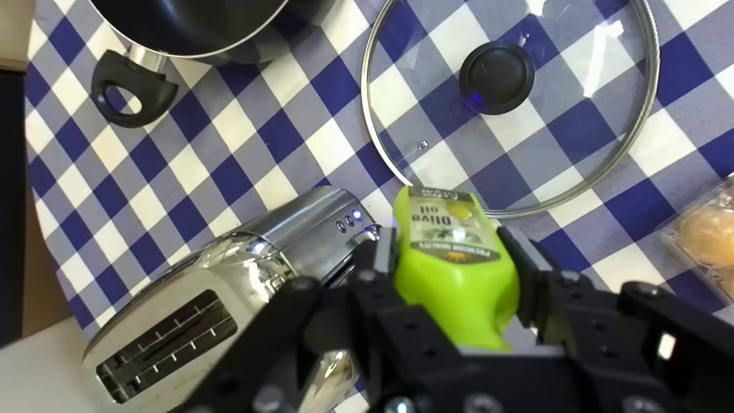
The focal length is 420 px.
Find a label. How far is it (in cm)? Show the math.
Pixel: (449, 231)
Opposite edges: (409, 225), (485, 225)
Size in the image = 485 - 409 = 76 px
Physical size: about 3.1 cm
Distance from the camera = focal length * physical size / size in the image = 420 * 3.1 / 76 = 17.1 cm
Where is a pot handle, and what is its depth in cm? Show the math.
Pixel: (131, 73)
Opposite edges: (115, 51), (149, 123)
Size in the image = sqrt((149 - 115)^2 + (123 - 51)^2) = 80 px
Physical size: about 7.2 cm
Distance from the camera = focal length * physical size / size in the image = 420 * 7.2 / 80 = 37.8 cm
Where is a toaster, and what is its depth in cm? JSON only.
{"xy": [153, 350], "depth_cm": 34.2}
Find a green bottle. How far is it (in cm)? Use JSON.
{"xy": [455, 271], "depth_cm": 13.5}
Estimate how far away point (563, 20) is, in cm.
35.7
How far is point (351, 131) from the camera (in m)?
0.429
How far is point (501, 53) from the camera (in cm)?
32.9
